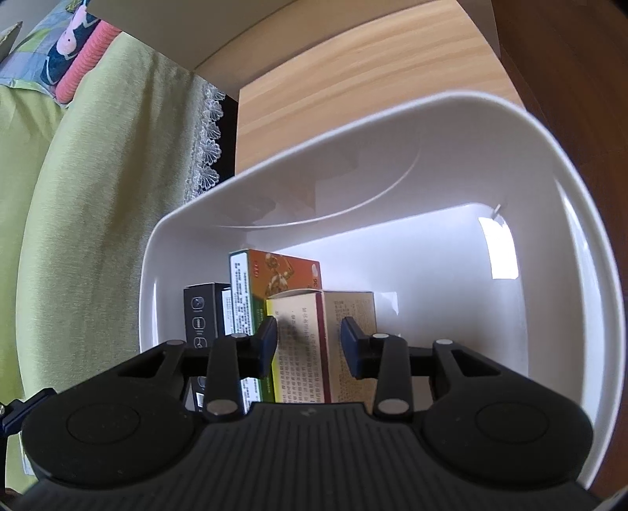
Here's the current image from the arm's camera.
- Which is nearer to the camera, would you say: the beige box @ x=310, y=354 or the basin @ x=393, y=114?
- the basin
- Give me the range from the camera to the surface at x=338, y=219. Answer in inches.
- 9.0 inches
- Which one is deeper in the image, the surface at x=283, y=78 or the surface at x=451, y=309?
- the surface at x=283, y=78
- Estimate the distance from the camera to the surface at x=518, y=432. Answer in inches.
- 1.6 inches
- I want to know how far the surface at x=333, y=89 is from the camera. Answer in inches.
- 11.2 inches
- Depth-wise, the surface at x=109, y=118 or the surface at x=57, y=294: which comes first?
- the surface at x=57, y=294
- The basin @ x=393, y=114 is how far from the beige box @ x=310, y=354? Answer in inches.
- 5.4 inches
